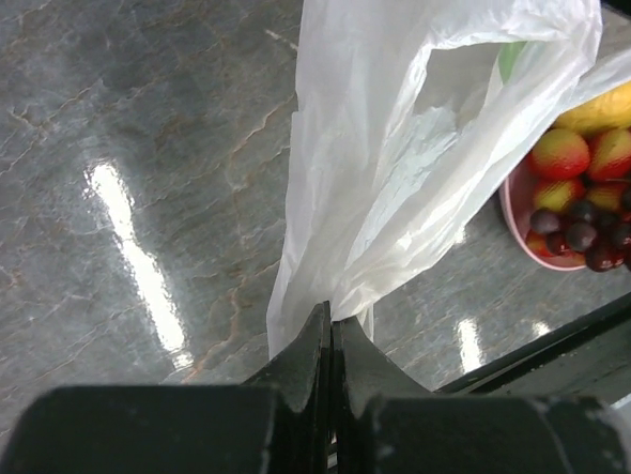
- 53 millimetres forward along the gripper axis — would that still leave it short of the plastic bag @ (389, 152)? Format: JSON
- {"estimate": false}
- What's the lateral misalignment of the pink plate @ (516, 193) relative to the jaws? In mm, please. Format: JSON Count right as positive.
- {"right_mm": 155}
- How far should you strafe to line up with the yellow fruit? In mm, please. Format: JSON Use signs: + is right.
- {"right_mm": 208}
